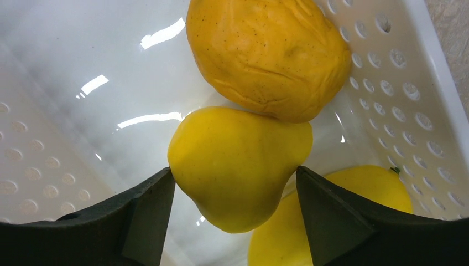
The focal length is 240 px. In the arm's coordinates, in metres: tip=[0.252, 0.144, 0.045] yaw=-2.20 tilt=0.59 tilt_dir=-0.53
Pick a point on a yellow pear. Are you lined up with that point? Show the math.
Yellow pear: at (238, 151)
Going straight down, the gripper lands at: (235, 178)
Gap right in the picture ≈ 0.003 m
Gap up in the picture ≈ 0.025 m
Picture right, in the arm's axes = (cos(yaw), sin(yaw)) = (cos(-2.20), sin(-2.20)) = (-0.589, -0.808)
Picture up, in the arm's axes = (-sin(yaw), cos(yaw)) = (0.808, -0.589)
Move = gap right × picture right + gap up × picture up = 0.003 × (-0.589, -0.808) + 0.025 × (0.808, -0.589) = (0.018, -0.017) m
Goal = tip + move = (0.252, 0.144) + (0.018, -0.017) = (0.270, 0.127) m
Distance to move = √(0.018² + (-0.017)²) = 0.025 m
Lined up (within 0.02 m)? 0.025 ≥ 0.02, so no
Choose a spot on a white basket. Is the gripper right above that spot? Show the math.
White basket: at (103, 84)
Going straight down, the gripper lands at: (235, 178)
Gap right in the picture ≈ -0.091 m
Gap up in the picture ≈ 0.056 m
Picture right, in the arm's axes = (cos(yaw), sin(yaw)) = (cos(-2.20), sin(-2.20)) = (-0.589, -0.808)
Picture up, in the arm's axes = (-sin(yaw), cos(yaw)) = (0.808, -0.589)
Move = gap right × picture right + gap up × picture up = -0.091 × (-0.589, -0.808) + 0.056 × (0.808, -0.589) = (0.099, 0.041) m
Goal = tip + move = (0.252, 0.144) + (0.099, 0.041) = (0.351, 0.185) m
Distance to move = √(0.099² + 0.041²) = 0.107 m
Lined up (within 0.02 m)? 0.107 ≥ 0.02, so no
